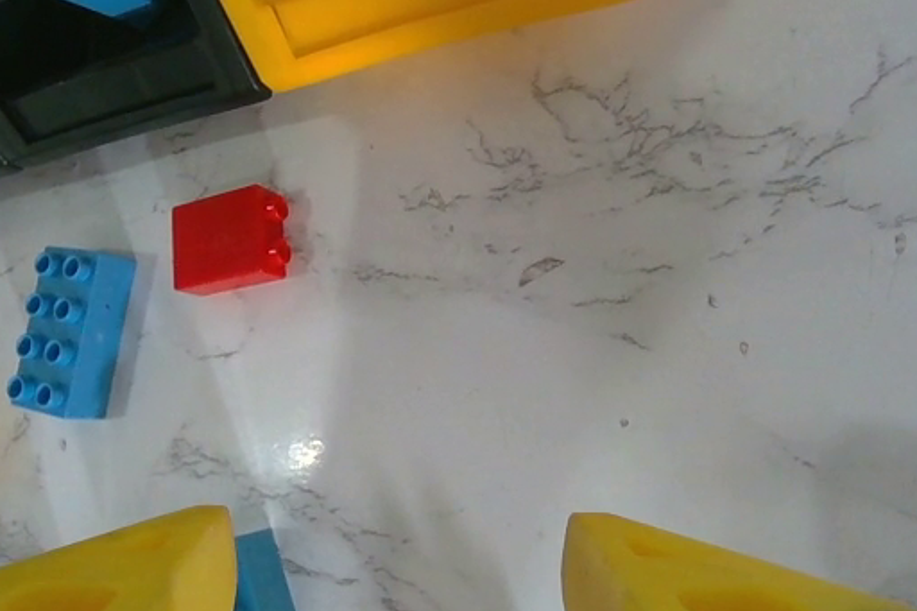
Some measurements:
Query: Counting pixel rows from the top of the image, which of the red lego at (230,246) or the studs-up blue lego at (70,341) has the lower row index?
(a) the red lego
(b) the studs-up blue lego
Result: (a) the red lego
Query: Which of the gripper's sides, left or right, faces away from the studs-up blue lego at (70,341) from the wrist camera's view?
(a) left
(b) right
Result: (b) right
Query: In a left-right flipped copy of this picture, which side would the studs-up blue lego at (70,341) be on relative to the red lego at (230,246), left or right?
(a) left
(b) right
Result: (b) right
